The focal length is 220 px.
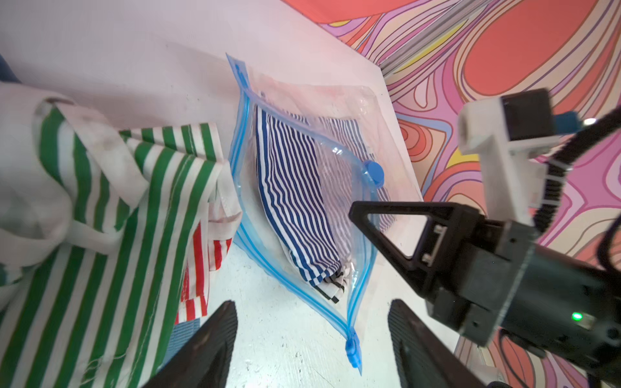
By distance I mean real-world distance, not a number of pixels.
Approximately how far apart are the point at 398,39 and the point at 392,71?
3.77 inches

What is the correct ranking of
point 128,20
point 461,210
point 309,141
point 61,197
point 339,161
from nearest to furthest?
point 61,197
point 461,210
point 128,20
point 309,141
point 339,161

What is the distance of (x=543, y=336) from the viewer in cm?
13.1

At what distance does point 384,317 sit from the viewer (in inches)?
13.30

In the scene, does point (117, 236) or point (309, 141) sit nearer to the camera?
point (117, 236)

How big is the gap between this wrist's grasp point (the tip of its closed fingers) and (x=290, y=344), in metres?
0.157

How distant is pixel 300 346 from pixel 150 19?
13.45 inches

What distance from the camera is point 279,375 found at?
0.203 meters

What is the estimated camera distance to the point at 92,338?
0.343 ft

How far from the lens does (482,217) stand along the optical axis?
14.9 cm

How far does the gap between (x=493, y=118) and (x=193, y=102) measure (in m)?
0.255

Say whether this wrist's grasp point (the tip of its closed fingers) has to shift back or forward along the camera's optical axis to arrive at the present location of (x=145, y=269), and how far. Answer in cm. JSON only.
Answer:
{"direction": "forward", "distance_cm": 2.7}

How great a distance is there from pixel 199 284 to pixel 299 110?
259 mm

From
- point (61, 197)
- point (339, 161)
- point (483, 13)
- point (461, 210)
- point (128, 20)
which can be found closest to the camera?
point (61, 197)

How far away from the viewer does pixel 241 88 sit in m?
0.252

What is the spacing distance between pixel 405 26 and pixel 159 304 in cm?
73.1

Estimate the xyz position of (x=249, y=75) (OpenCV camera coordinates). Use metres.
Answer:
(-0.079, -0.140, 0.280)

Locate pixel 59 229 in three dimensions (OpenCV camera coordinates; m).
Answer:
(-0.108, 0.015, 0.092)

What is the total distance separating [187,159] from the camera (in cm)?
11.2

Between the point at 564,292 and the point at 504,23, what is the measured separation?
0.652 metres

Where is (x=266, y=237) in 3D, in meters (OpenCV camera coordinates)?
(-0.048, 0.047, 0.234)

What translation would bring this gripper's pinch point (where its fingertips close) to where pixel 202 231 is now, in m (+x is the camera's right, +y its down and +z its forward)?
(-0.076, -0.024, 0.056)

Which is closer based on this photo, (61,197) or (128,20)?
(61,197)

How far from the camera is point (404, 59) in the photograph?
66.2cm

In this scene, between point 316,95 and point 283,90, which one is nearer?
point 283,90

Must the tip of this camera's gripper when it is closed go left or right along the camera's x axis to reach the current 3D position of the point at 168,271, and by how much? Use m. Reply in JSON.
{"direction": "left", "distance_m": 0.084}

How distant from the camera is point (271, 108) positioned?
281mm
